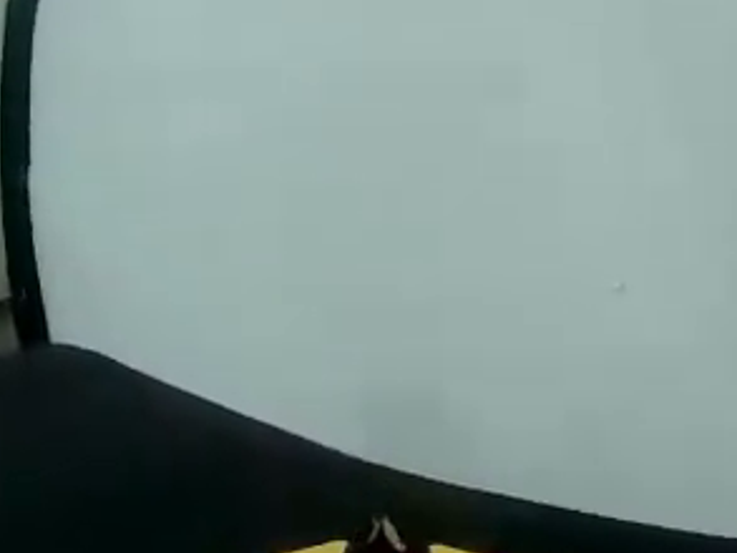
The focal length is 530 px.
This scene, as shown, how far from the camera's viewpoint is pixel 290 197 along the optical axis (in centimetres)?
41.7

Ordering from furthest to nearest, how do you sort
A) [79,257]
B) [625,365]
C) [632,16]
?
[79,257] → [625,365] → [632,16]

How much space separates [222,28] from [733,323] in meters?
0.458

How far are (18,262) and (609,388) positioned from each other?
83.7cm

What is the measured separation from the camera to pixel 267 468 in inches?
15.60

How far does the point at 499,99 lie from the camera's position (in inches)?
12.31

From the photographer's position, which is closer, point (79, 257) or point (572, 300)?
point (572, 300)

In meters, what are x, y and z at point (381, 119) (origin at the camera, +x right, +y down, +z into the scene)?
(0.008, -0.110, 0.361)

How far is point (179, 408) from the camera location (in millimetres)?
504

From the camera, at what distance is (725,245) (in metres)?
0.251

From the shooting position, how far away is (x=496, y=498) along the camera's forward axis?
0.344 metres

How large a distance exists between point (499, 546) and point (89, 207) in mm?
596

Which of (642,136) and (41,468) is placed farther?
(41,468)

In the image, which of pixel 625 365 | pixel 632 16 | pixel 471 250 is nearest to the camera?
pixel 632 16

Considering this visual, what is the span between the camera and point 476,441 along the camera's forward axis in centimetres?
36.1

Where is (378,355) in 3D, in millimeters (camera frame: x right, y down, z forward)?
(7, 59, 395)

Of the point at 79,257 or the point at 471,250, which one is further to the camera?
the point at 79,257

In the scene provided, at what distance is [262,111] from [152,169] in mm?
171

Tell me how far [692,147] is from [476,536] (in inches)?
10.53

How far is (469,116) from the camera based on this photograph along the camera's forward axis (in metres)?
0.326

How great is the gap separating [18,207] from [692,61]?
34.50 inches

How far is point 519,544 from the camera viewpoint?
11.46 inches

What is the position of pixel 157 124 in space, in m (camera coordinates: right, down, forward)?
(-0.217, -0.157, 0.503)
